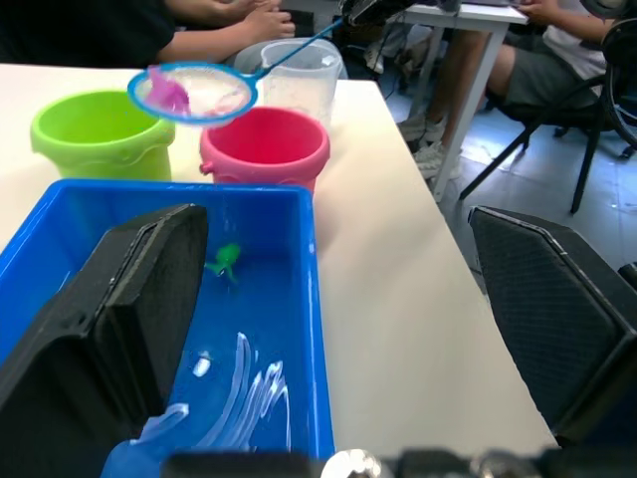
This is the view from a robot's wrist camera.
Question: What's the depth to pixel [435, 235] (centimetres)?
Answer: Around 38.8 cm.

Question: Give the depth of pixel [528, 242] relative to the camera. Answer in centimetres.
Answer: Around 7.5 cm.

Question: I'm trying to figure out if pixel [101, 218] or pixel [148, 296] is closer to the camera. Which?
Answer: Pixel [148, 296], it seems.

Question: What is the depth value of pixel [602, 420] (centimetres)?
Answer: Depth: 6.1 cm.

Question: Which has the larger distance to the camera, pixel [589, 75] or pixel [165, 338]?
Answer: Pixel [589, 75] is farther.

Question: How far apart, point to point, are pixel [148, 296] and pixel [528, 242] (centimetres)?
Answer: About 6.9 cm, straight-line.

